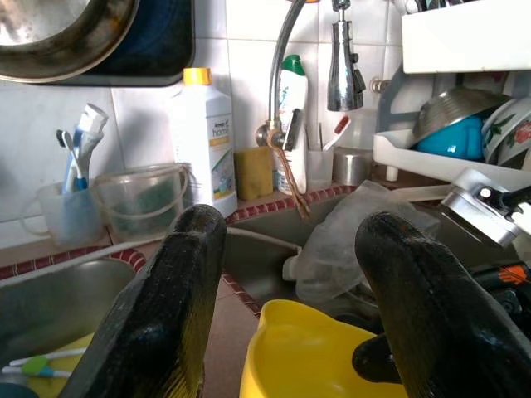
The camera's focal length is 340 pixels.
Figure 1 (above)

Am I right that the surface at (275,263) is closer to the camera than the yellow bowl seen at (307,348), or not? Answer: No.
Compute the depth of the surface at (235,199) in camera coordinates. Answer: 55.6 cm.
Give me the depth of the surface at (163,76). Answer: 48.9 cm.
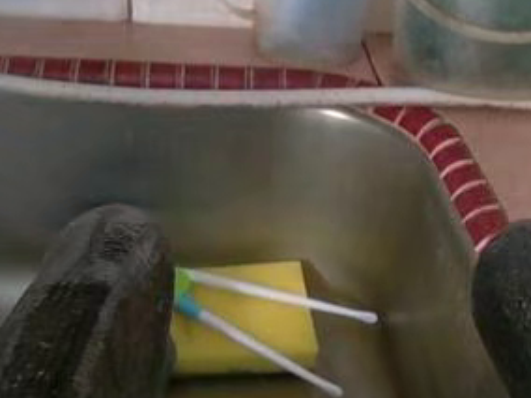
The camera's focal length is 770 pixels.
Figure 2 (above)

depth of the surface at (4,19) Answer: 46.6 cm.
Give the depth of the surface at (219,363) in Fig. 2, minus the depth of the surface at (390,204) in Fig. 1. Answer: -14.0 cm.
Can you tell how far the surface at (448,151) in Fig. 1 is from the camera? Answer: 64.7 cm.
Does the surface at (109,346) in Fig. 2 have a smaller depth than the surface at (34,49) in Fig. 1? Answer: Yes.
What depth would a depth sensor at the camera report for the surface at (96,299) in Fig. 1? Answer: 45.4 cm.
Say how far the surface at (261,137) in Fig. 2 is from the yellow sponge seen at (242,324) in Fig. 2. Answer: 10.8 cm.
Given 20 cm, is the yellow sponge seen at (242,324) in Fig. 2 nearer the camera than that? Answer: No.
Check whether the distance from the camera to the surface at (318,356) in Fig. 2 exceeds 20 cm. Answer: Yes.
